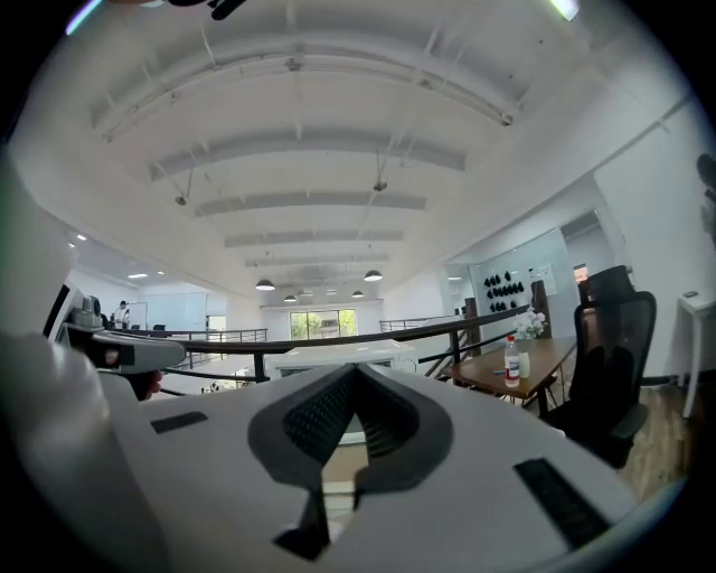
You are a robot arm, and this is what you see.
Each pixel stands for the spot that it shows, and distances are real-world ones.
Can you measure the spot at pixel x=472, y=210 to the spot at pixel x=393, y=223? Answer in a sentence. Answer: The real-world distance between the spot at pixel x=472, y=210 and the spot at pixel x=393, y=223 is approximately 2.16m.
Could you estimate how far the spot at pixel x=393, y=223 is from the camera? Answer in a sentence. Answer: In this image, the depth of the spot at pixel x=393, y=223 is roughly 4.34m.
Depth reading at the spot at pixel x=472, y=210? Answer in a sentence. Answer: The camera sees the spot at pixel x=472, y=210 at a depth of 2.48m.
